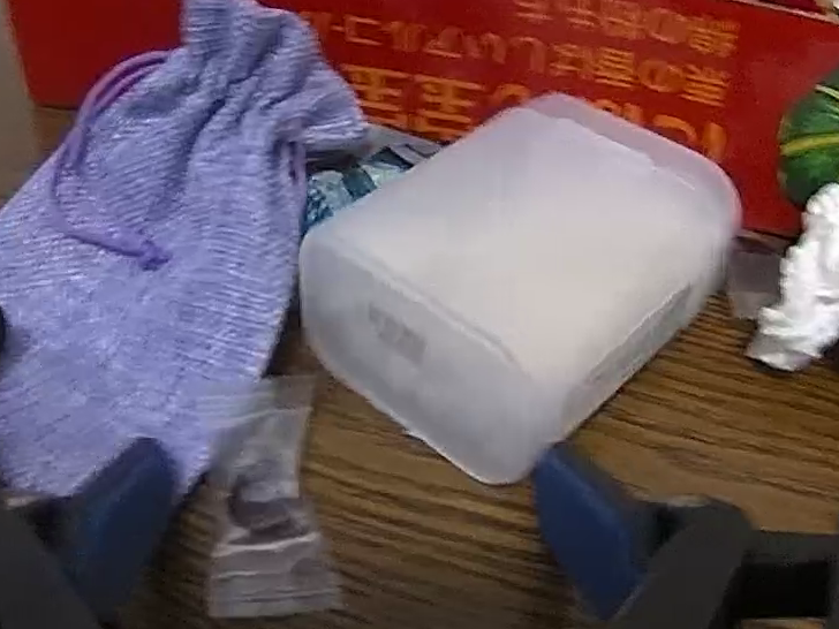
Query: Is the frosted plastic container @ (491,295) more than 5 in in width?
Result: no
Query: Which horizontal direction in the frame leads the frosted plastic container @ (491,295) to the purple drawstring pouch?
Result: left
